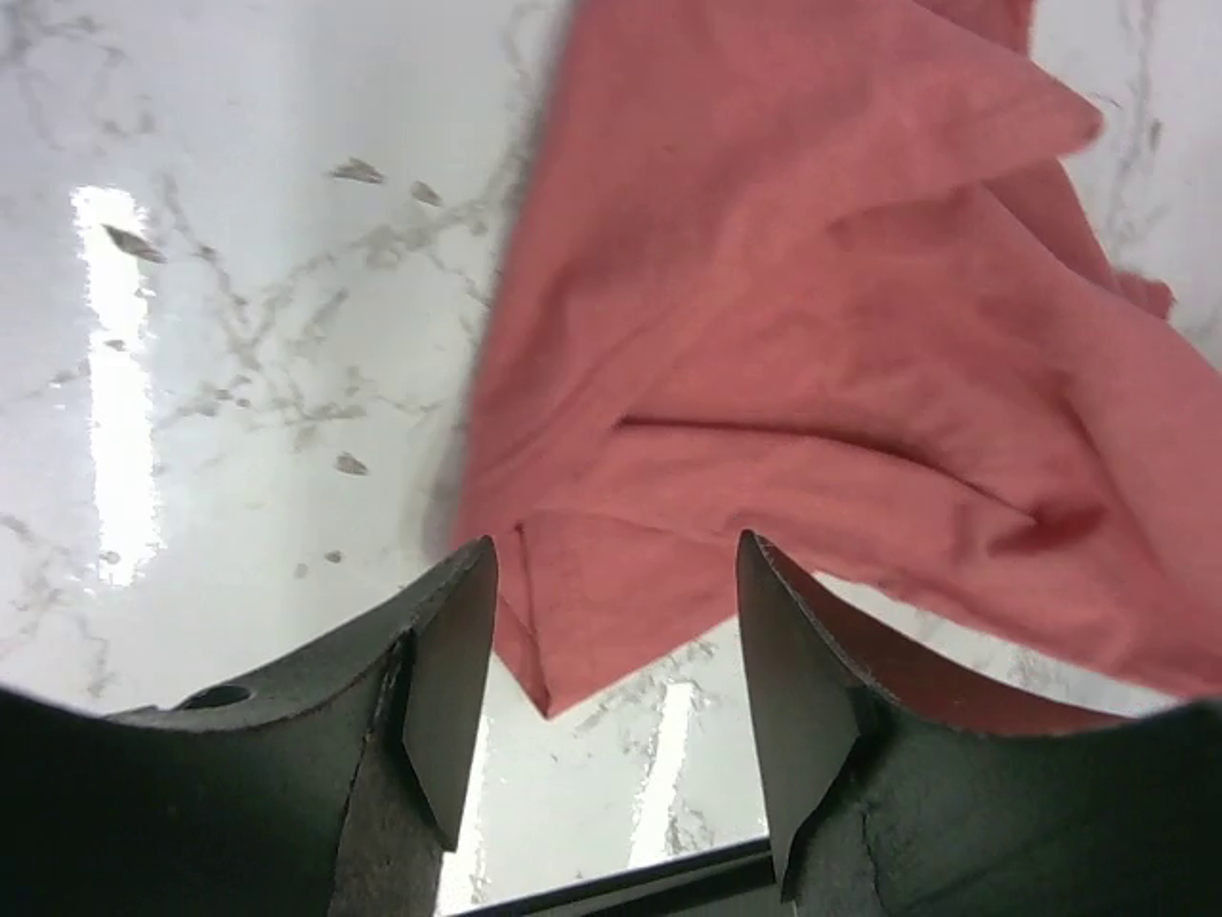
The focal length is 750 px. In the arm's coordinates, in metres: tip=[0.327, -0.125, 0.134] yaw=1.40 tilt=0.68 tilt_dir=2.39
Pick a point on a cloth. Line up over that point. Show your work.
Cloth: pixel (816, 310)
Going straight down, the gripper lands at: (475, 415)
Gap right in the image ≈ 0.137 m
Gap up in the image ≈ 0.028 m
Image right, in the arm's axes = (cos(yaw), sin(yaw)) = (cos(1.40), sin(1.40)) = (0.170, 0.985)
Image up, in the arm's axes = (-sin(yaw), cos(yaw)) = (-0.985, 0.170)
Move = gap right × image right + gap up × image up = 0.137 × (0.170, 0.985) + 0.028 × (-0.985, 0.170) = (-0.004, 0.140) m
New position = tip + move = (0.327, -0.125) + (-0.004, 0.140) = (0.323, 0.015) m
Length of the move = √((-0.004)² + 0.140²) = 0.140 m
Already lined up (within 0.02 m)? 0.140 ≥ 0.02, so no
